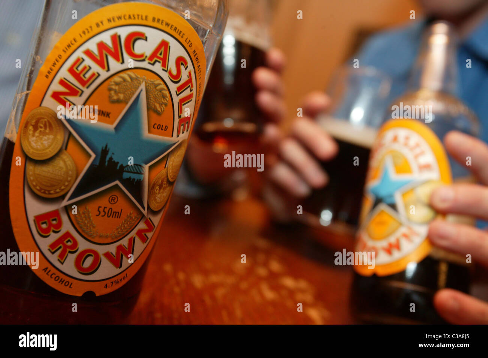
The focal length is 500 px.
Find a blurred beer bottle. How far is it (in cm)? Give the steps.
Pixel: (409, 194)
Edges: (390, 321), (439, 21)
Apparent size = √((439 − 390)² + (321 − 21)²) = 304 px
Real size ≈ 18.2 cm
Distance = focal length × real size ÷ apparent size = 500 × 18.2 ÷ 304 = 29.9 cm
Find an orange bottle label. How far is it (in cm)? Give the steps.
Pixel: (399, 195)
Edges: (383, 274), (416, 121)
Apparent size = √((416 − 383)² + (274 − 121)²) = 157 px
Real size ≈ 9.3 cm
Distance = focal length × real size ÷ apparent size = 500 × 9.3 ÷ 157 = 29.6 cm
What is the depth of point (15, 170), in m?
0.20
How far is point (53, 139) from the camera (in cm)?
20.3
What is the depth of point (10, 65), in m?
0.39
